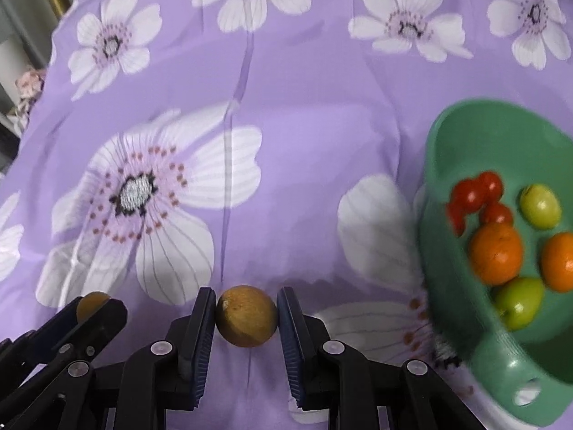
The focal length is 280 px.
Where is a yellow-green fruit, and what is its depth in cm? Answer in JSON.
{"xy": [246, 316], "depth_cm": 10.6}
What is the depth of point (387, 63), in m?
0.293
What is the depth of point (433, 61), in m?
0.288
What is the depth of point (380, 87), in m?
0.248
